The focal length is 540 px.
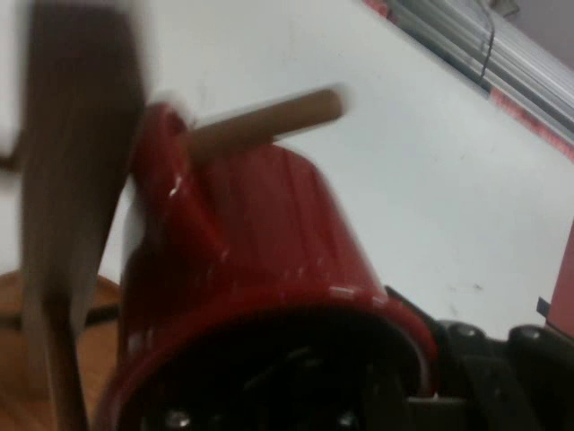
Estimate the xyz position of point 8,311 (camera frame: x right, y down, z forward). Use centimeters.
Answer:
(-17.6, 6.1, 34.6)

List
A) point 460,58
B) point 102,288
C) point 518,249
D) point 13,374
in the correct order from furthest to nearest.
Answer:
point 460,58, point 518,249, point 102,288, point 13,374

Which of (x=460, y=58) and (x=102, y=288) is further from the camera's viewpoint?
(x=460, y=58)

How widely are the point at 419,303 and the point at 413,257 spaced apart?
0.043 meters

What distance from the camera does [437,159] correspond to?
1.804 ft

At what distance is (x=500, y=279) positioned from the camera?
20.18 inches

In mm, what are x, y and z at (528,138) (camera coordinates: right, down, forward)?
(269, -85, 611)

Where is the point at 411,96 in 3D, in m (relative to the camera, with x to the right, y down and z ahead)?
(0.131, -0.125, 0.576)

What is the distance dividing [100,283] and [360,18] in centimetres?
40.6

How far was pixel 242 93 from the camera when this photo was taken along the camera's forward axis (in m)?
0.500

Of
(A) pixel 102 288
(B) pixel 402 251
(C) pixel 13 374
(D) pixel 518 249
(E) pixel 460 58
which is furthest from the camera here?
(E) pixel 460 58

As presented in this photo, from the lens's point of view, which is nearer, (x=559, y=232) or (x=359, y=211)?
(x=359, y=211)

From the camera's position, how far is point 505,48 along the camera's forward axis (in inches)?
29.73

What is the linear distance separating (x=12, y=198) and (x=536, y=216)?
1.594ft

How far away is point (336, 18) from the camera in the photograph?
0.587 metres

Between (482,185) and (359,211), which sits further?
(482,185)

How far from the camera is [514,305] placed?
50.6cm

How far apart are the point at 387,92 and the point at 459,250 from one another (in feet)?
0.588

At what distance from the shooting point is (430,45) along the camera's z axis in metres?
0.781

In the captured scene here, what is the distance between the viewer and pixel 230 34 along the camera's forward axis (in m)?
0.525

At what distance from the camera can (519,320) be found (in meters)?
0.502

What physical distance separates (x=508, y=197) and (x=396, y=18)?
35.3 cm
